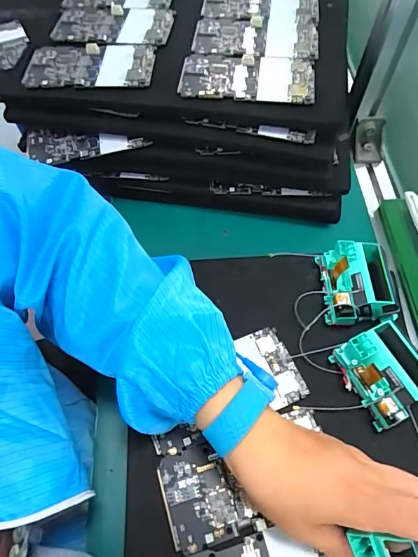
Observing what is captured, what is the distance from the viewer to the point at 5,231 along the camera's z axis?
265 millimetres

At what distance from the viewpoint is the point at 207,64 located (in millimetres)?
409

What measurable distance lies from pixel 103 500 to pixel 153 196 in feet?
1.013

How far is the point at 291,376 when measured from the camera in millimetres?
337

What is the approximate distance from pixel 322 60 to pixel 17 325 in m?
0.376

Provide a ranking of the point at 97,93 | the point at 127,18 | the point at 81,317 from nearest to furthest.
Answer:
1. the point at 81,317
2. the point at 97,93
3. the point at 127,18

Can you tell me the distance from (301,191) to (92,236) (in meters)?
0.235

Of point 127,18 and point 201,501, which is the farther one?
point 127,18

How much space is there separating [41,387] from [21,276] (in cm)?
7.8

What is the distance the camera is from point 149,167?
42.6 centimetres

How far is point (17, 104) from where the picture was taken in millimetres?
407

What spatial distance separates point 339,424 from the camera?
32.2 centimetres

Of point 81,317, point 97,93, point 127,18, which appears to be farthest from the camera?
point 127,18

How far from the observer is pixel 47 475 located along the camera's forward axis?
0.232m

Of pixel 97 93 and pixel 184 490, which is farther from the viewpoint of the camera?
pixel 97 93

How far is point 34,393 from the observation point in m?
0.268

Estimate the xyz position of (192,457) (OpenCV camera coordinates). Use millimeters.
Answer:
(-13, 137, 309)

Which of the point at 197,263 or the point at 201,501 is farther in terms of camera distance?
the point at 197,263

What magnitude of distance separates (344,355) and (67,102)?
35.5 cm

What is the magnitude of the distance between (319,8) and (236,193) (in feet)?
0.759

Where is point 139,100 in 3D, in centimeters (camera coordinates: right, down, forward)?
(-6.7, -17.3, 39.0)

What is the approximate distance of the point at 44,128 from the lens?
16.77 inches

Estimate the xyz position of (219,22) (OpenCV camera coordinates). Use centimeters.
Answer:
(1.1, -27.9, 43.8)
